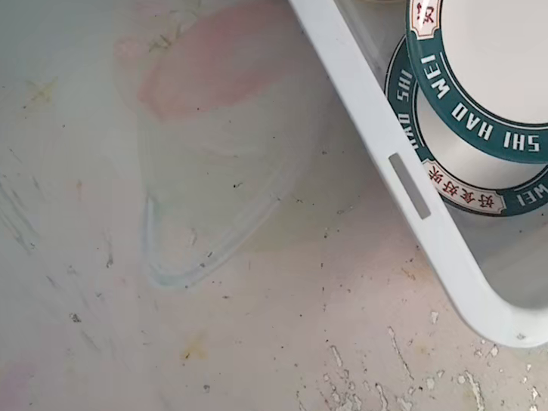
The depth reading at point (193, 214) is 43.6 centimetres.
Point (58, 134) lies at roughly 45.7 centimetres from the camera.
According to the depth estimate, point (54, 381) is 43.3 centimetres from the camera.
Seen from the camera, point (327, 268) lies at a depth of 41.7 centimetres.
